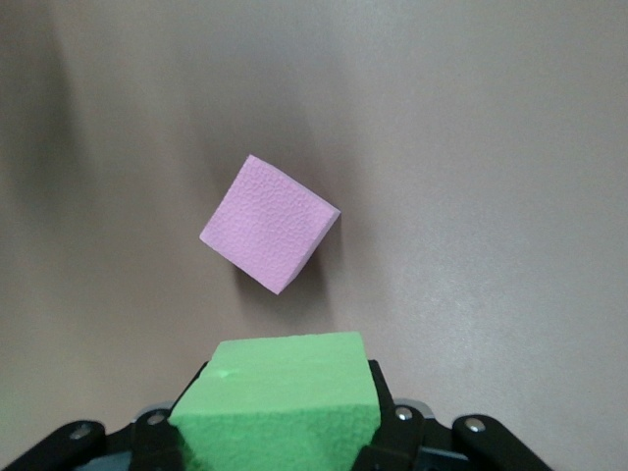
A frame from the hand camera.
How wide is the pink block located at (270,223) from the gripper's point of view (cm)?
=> 6.2
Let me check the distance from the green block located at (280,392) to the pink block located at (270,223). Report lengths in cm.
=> 12.2
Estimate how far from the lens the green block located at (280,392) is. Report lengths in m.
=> 0.116
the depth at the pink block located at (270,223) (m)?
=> 0.223
